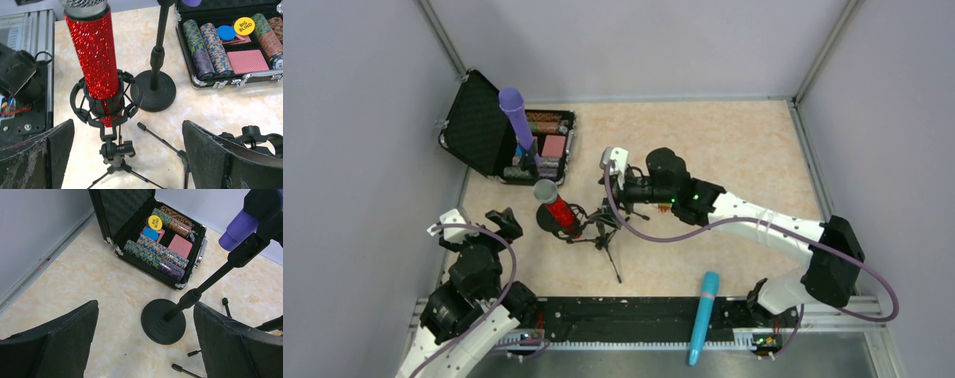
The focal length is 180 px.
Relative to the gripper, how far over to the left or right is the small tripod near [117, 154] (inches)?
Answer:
Roughly 0.5 inches to the left.
